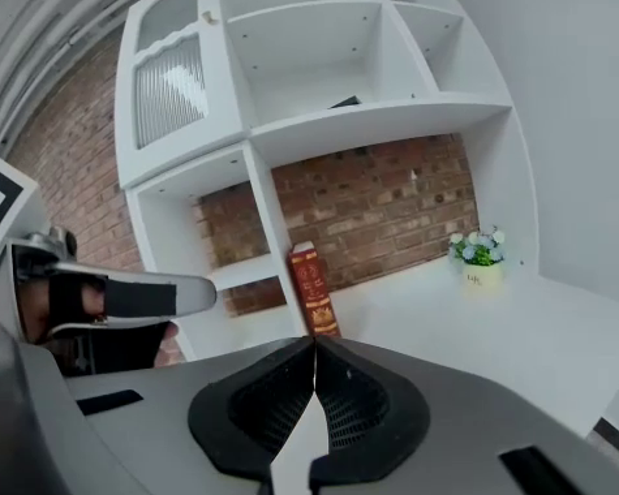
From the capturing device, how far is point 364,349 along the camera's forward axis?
0.290 feet

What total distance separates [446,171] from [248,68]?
0.759 meters

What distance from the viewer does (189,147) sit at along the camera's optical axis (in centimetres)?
30.1

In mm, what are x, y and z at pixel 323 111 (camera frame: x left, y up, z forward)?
(-25, 247, 314)

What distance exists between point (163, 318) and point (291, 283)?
276 mm

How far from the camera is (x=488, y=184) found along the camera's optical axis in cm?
49.8

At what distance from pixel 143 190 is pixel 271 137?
0.287 m

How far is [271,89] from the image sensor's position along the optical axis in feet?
1.688

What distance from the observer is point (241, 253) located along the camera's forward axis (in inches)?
25.81

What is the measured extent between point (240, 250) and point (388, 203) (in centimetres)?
53.4

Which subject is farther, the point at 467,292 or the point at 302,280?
the point at 467,292

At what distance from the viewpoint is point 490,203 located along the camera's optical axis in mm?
512

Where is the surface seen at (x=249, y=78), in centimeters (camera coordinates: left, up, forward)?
(19.3, 53.2, 49.5)

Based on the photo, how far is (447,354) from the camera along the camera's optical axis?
0.313 metres

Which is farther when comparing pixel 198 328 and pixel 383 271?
pixel 383 271

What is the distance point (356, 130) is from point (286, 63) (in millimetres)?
345

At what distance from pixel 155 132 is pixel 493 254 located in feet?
2.785

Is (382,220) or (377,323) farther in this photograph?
(382,220)

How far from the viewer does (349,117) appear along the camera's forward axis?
1.105 feet

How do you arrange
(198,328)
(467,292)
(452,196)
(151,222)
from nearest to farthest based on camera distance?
(151,222) → (198,328) → (467,292) → (452,196)

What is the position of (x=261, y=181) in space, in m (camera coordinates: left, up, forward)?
(0.090, 0.122, 0.351)

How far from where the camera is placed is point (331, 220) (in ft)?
2.113

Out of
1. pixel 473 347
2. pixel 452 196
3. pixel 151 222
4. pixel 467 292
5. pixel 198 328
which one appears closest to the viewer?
pixel 473 347
